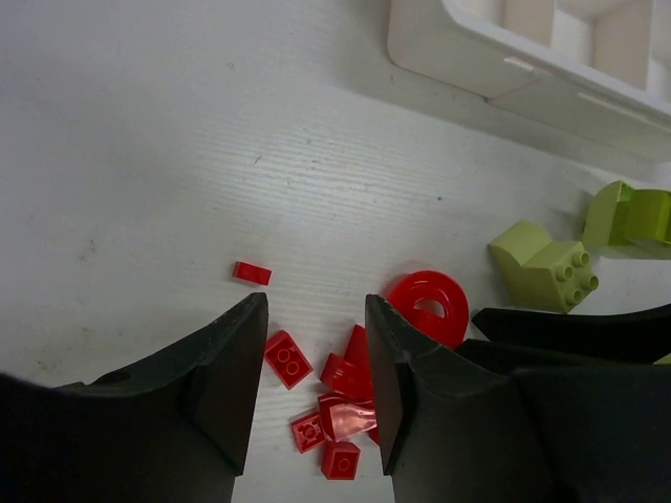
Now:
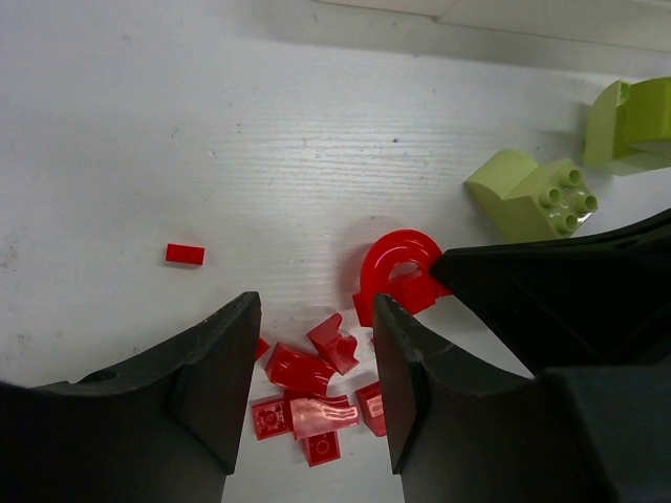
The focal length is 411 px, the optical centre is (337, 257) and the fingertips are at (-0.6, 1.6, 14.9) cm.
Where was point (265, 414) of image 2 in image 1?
[304, 428]
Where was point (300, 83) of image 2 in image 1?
[371, 134]
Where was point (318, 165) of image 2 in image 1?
[374, 209]
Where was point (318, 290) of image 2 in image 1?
[359, 322]
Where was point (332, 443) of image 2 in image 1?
[353, 463]
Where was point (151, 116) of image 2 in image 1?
[239, 141]
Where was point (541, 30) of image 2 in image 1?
[565, 126]
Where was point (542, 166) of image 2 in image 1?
[556, 242]
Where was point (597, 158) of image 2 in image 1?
[593, 241]
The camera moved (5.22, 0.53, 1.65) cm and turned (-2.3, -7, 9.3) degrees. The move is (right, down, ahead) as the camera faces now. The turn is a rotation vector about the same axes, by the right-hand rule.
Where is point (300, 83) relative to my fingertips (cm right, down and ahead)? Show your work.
In image 1: (371, 134)
Lens distortion: small
Without the rotation = (371, 134) rotated by (2.3, 7, -9.3) degrees = (400, 106)
Parallax in x = 400 - 300 = 100 px
Pixels from centre = 400 - 337 = 63 px
Depth = (focal length * move right - pixels from centre * move ahead) / parallax = (411 * 5.22 - 63 * 1.65) / 100 = (2145.42 - 103.95) / 100 = 2041.47 / 100 = 20.4 cm
Right of the camera = (x - centre x) * depth / focal length = (300 - 337) * 20.4 / 411 = -1.8 cm
Down from the camera = (y - centre y) * depth / focal length = (83 - 257) * 20.4 / 411 = -8.6 cm
From the fingertips = (right, down, depth) - fingertips = (-1.8, -8.6, 20.4) - (-0.6, 1.6, 14.9) = (-1.2, -10.2, 5.5) cm
Between the fingers? no
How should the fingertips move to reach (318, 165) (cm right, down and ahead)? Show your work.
In image 1: (374, 209)
Lens distortion: small
Without the rotation = (374, 209) rotated by (2.3, 7, -9.3) degrees = (416, 182)
Parallax in x = 416 - 318 = 98 px
Pixels from centre = 416 - 337 = 79 px
Depth = (focal length * move right - pixels from centre * move ahead) / parallax = (411 * 5.22 - 79 * 1.65) / 98 = (2145.42 - 130.35) / 98 = 2015.07 / 98 = 20.6 cm
Right of the camera = (x - centre x) * depth / focal length = (318 - 337) * 20.6 / 411 = -1.0 cm
Down from the camera = (y - centre y) * depth / focal length = (165 - 257) * 20.6 / 411 = -4.6 cm
From the fingertips = (right, down, depth) - fingertips = (-1.0, -4.6, 20.6) - (-0.6, 1.6, 14.9) = (-0.4, -6.2, 5.7) cm
Between the fingers? no
